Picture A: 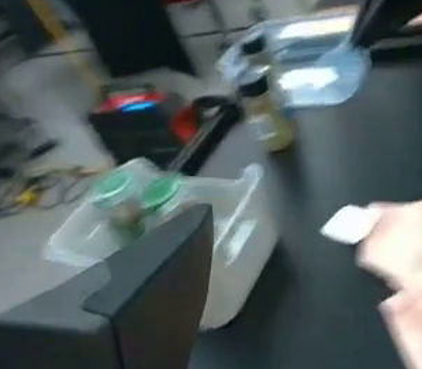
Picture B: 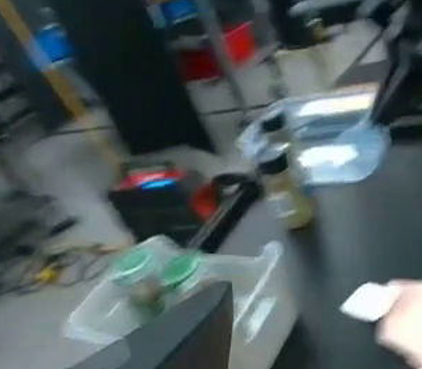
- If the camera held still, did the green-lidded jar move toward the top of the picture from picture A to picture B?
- no
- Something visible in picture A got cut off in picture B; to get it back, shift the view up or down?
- down
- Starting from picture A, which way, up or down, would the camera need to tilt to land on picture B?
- up
